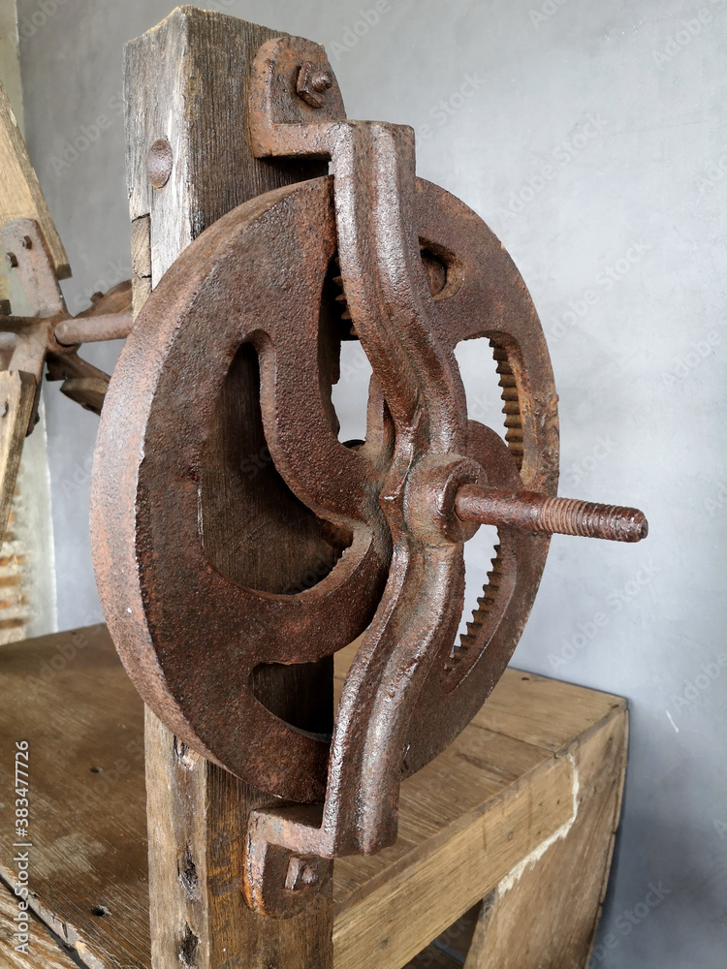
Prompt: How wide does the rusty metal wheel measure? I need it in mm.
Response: Roughly 280 millimeters.

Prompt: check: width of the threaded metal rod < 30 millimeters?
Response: yes

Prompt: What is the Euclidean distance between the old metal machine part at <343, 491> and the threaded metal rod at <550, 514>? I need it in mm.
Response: Around 98 millimeters.

